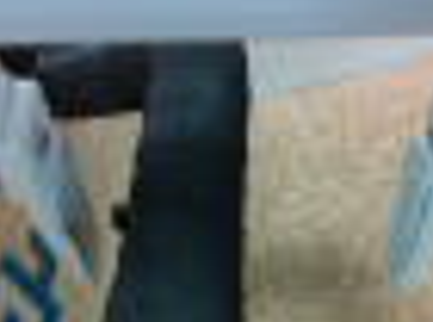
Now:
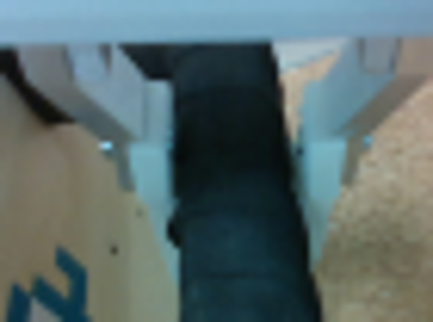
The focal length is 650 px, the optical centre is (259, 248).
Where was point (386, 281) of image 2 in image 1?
out of view
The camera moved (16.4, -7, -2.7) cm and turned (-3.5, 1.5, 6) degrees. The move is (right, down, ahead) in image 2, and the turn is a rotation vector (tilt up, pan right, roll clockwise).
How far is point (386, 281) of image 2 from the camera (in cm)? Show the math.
Match in image 1: out of view, so can't triangulate
Depth by eye ≈ 32.3 cm
